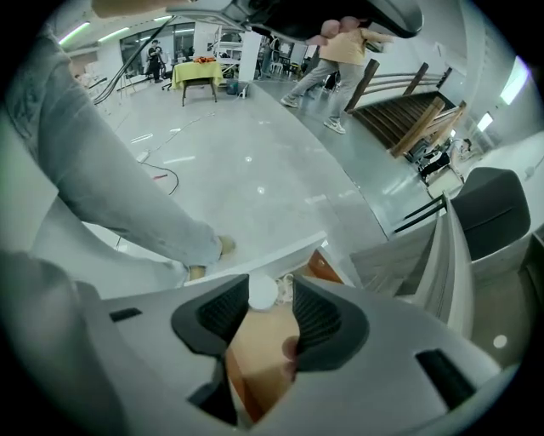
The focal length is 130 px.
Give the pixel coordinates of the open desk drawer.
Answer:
(256, 358)

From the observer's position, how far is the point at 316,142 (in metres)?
0.981

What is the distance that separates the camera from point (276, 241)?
2.559ft

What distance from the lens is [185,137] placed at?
1065 mm

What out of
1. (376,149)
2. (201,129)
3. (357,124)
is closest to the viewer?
(201,129)

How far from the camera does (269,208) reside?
2.884 ft

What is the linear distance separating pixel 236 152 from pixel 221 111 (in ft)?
3.233

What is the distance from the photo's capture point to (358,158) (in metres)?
1.018

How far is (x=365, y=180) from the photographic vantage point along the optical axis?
2.835ft

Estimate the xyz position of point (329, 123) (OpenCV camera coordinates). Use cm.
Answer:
(72.0, -108.7, 127.8)

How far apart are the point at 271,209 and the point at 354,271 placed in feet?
2.508

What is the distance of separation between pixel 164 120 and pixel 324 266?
7.268 ft

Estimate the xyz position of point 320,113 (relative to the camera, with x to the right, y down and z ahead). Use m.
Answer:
(0.688, -1.371, 1.423)

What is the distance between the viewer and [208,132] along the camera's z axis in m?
1.158

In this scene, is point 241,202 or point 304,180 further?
point 304,180

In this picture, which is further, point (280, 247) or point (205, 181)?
point (205, 181)

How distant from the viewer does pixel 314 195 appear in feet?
3.364

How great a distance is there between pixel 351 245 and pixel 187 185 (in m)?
1.313
